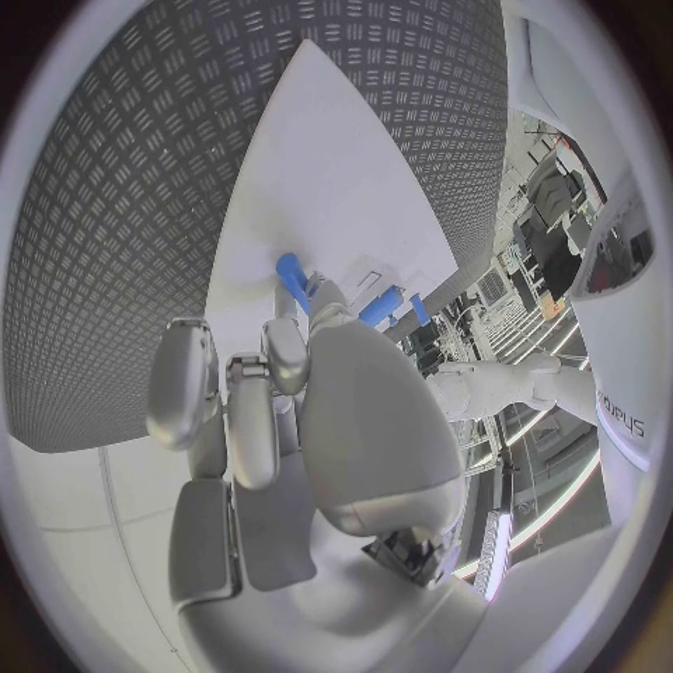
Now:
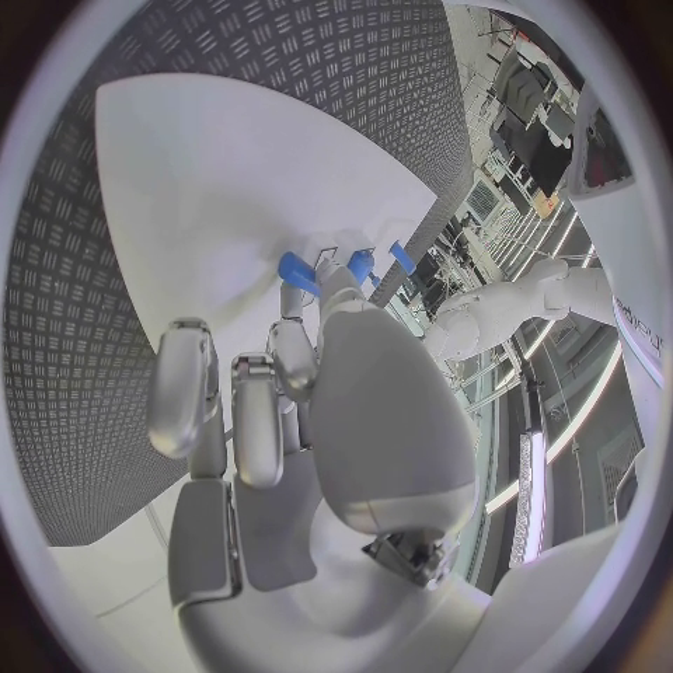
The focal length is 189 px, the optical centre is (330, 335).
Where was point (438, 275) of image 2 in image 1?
[436, 343]
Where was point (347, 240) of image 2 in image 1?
[387, 271]
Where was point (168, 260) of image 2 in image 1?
[273, 205]
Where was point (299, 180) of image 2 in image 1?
[378, 206]
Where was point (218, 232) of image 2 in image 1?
[315, 209]
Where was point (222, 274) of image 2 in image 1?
[299, 245]
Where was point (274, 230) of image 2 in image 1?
[347, 234]
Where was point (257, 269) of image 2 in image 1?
[322, 259]
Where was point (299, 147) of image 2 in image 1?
[388, 183]
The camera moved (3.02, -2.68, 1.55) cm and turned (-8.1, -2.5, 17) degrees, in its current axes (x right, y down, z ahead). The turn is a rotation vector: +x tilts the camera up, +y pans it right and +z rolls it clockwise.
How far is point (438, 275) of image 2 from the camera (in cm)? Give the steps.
Same point in image 1: (436, 343)
Lens distortion: too large to triangulate
Depth by eye ≈ 153.1 cm
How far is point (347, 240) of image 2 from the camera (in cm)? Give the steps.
Same point in image 1: (387, 271)
Lens distortion: too large to triangulate
Depth by eye ≈ 16.3 cm
